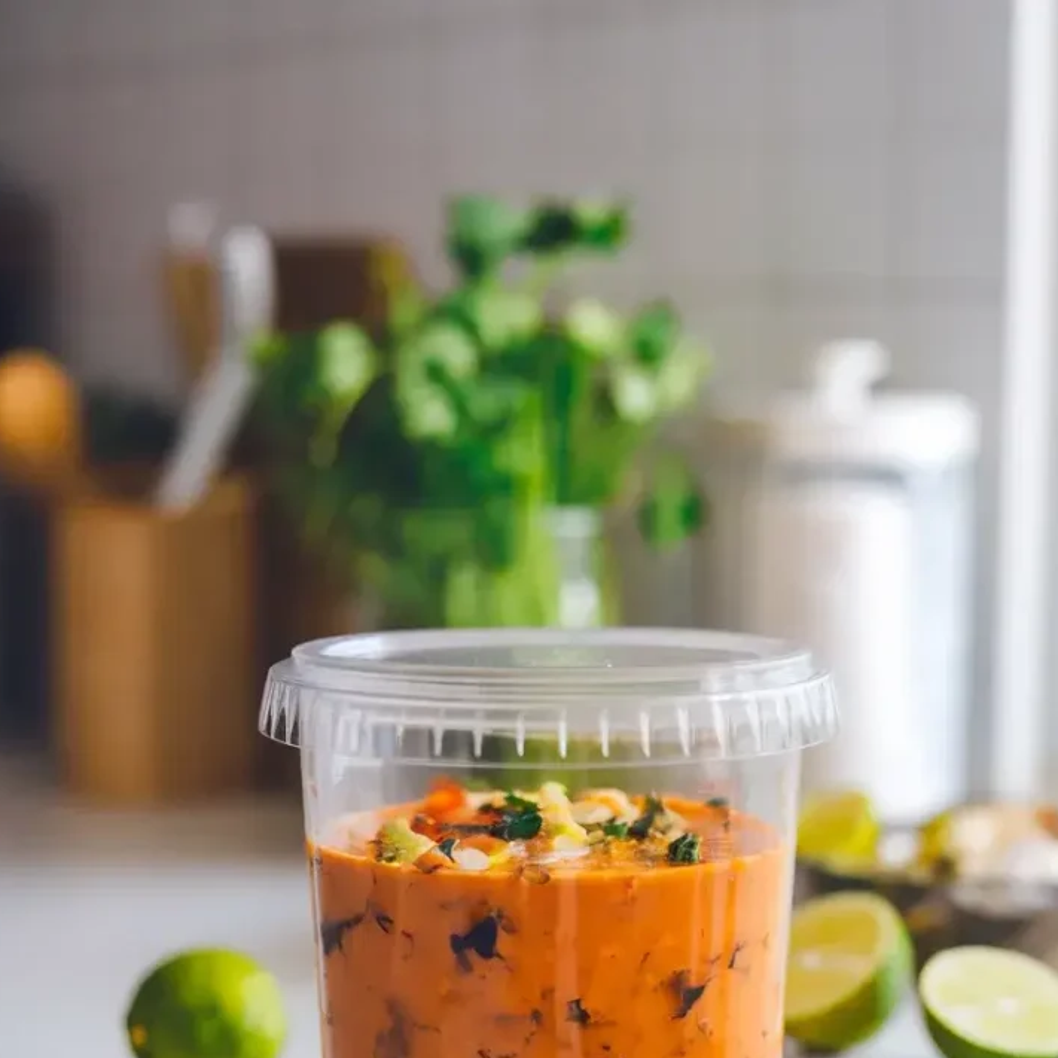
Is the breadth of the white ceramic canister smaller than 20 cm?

Yep

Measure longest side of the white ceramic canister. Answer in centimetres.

17.0 cm

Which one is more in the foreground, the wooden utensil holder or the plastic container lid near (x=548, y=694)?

The plastic container lid

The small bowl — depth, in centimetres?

99.6 cm

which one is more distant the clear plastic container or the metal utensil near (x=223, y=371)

The metal utensil

